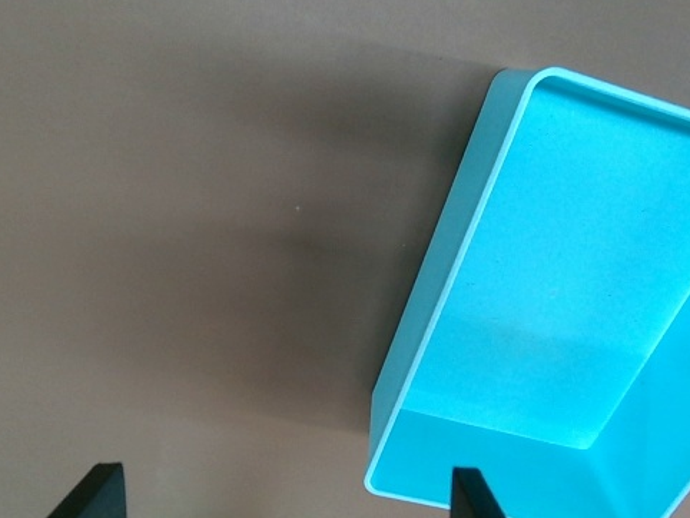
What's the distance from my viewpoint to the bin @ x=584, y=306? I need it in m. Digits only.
0.464
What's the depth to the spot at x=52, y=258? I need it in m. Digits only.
0.444
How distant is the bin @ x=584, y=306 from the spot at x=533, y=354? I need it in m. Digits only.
0.059
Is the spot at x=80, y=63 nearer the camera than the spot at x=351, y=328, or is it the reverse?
spot at x=80, y=63
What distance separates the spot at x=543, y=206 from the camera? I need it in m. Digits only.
0.428
